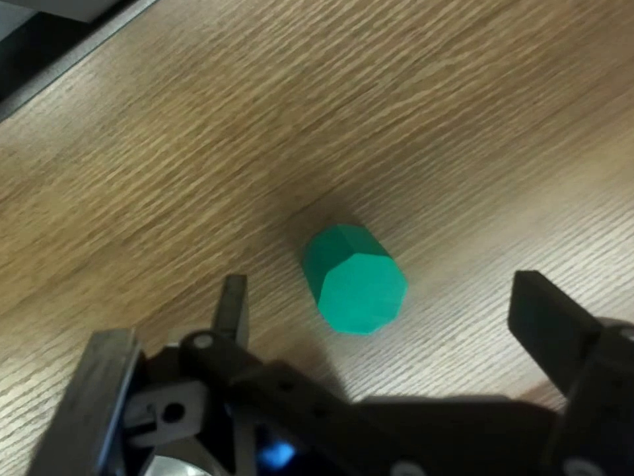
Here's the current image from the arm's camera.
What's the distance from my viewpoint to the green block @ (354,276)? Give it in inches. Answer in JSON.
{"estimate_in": 7.7}
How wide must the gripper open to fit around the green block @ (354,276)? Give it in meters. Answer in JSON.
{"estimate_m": 0.036}
